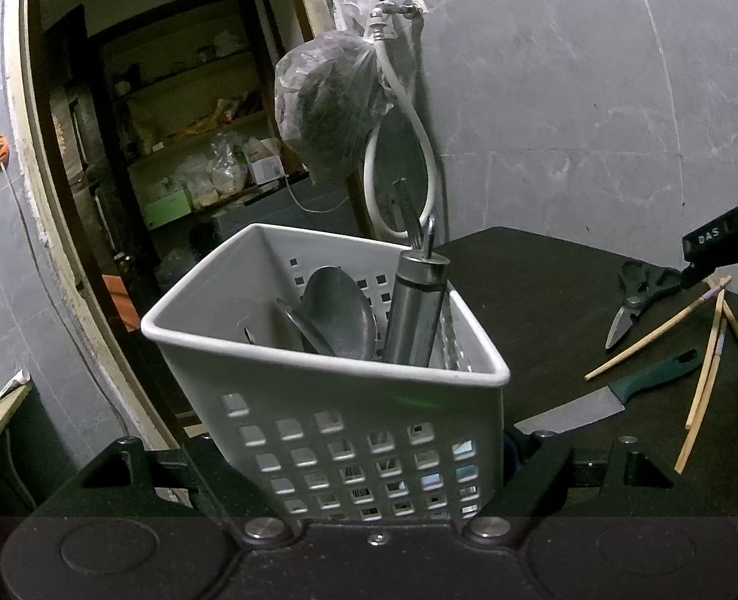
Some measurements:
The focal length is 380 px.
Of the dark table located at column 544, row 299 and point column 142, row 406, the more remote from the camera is point column 142, row 406.
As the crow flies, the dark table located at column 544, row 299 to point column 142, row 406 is 35 inches.
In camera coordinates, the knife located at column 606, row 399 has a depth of 9 inches.
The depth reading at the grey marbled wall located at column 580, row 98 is 16 inches.
